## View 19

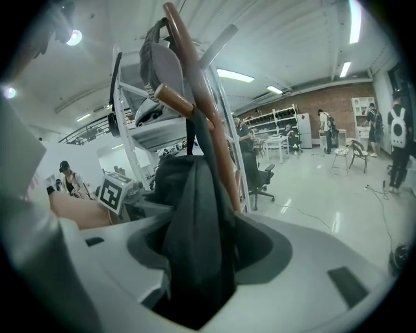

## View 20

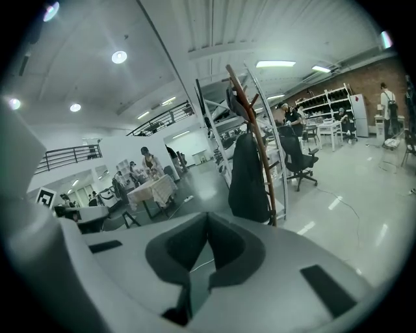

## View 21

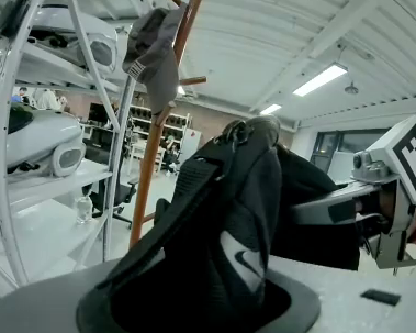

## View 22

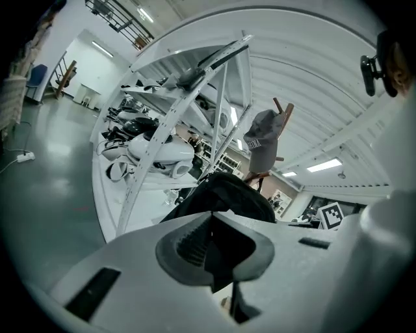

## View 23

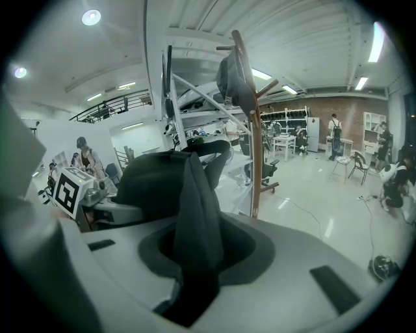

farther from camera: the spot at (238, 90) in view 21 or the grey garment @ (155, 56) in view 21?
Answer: the spot at (238, 90) in view 21
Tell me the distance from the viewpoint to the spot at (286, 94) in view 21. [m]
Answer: around 3.44 m
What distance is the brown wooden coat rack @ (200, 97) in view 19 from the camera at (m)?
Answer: around 0.13 m
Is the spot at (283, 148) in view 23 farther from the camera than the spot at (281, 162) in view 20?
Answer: yep
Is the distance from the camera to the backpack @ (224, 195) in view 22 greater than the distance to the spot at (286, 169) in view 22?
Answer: nope
